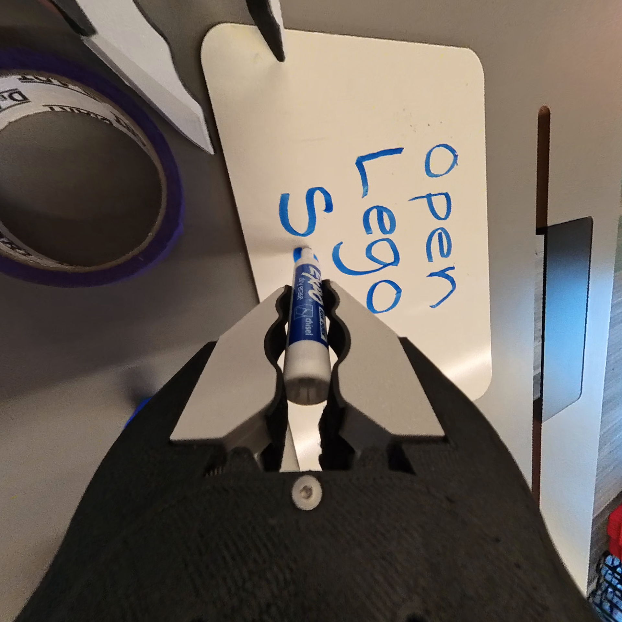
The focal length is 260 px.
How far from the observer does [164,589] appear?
39 millimetres

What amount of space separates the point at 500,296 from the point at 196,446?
318mm

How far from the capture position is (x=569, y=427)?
382mm

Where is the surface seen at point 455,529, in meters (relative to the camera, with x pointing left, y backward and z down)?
(-0.025, -0.045, 0.038)

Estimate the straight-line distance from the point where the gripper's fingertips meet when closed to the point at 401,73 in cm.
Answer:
18.2

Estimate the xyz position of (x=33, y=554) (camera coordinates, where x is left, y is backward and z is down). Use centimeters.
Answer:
(16.2, -15.2, 14.2)

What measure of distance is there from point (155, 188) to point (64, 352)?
104 millimetres

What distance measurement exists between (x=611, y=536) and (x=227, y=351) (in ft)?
14.922

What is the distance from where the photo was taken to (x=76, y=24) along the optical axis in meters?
0.090

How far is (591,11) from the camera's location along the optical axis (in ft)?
0.867

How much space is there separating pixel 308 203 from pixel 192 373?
14.3 centimetres

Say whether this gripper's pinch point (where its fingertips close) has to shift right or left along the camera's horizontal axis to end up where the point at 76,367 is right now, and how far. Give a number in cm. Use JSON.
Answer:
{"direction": "left", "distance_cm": 13.1}

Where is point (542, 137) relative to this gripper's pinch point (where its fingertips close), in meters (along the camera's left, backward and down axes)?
(-0.238, -0.113, -0.164)

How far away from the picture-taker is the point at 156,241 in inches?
5.18

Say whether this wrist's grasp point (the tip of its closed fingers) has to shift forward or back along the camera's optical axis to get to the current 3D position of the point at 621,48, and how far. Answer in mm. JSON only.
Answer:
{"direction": "forward", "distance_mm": 139}

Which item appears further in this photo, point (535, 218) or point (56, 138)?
point (535, 218)

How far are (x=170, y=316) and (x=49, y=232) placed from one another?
0.230ft

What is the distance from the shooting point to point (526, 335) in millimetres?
306

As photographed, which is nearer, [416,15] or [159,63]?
[159,63]

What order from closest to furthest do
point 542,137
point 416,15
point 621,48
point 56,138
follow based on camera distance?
point 56,138 → point 416,15 → point 542,137 → point 621,48

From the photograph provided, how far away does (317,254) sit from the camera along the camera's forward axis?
0.627 ft

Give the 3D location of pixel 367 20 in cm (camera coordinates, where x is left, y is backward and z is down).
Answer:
(-3.9, -18.0, -20.0)

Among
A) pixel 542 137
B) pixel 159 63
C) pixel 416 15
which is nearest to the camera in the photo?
pixel 159 63

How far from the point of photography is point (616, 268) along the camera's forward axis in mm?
1891

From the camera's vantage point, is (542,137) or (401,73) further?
(542,137)

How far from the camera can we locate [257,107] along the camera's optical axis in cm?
16.1

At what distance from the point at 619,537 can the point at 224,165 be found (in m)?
4.459
